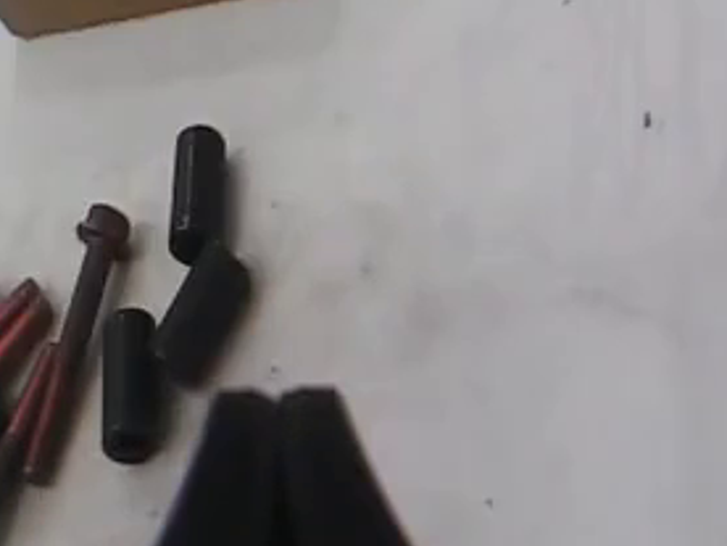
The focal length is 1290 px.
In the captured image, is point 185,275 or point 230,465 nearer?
point 230,465

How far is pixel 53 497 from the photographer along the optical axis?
1.163 ft

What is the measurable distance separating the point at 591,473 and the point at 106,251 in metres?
0.16

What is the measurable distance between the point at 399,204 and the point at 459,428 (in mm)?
65

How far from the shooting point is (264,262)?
35.7 cm

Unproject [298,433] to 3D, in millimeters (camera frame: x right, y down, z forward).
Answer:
(-5, 13, 111)

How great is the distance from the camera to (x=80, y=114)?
418mm

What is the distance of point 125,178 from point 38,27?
0.271 ft

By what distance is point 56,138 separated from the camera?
0.42 metres

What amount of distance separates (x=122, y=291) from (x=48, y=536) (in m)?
0.07

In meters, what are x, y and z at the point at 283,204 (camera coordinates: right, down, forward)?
(-0.022, -0.019, 0.363)

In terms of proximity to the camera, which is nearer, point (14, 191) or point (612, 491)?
point (612, 491)

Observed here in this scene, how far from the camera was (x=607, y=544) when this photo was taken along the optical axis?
286mm

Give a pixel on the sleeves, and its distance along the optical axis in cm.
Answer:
(204, 315), 35.0 cm

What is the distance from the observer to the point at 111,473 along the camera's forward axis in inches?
13.79

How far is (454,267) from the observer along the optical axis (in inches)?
12.93

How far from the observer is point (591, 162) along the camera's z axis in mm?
326

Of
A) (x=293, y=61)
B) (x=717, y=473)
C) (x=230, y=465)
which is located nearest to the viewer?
(x=230, y=465)
